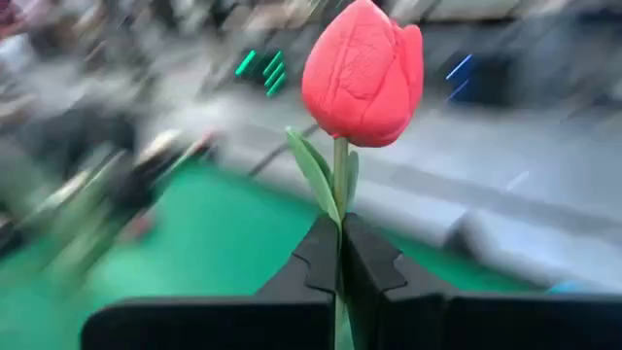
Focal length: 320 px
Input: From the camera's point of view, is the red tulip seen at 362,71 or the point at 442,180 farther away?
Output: I think the point at 442,180.
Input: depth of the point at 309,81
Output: Close to 0.10 m.
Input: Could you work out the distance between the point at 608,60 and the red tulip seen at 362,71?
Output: Around 3.44 m, point to point.
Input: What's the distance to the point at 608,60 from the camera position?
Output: I'd say 2.47 m.
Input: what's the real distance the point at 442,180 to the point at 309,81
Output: Roughly 2.01 m in a straight line.
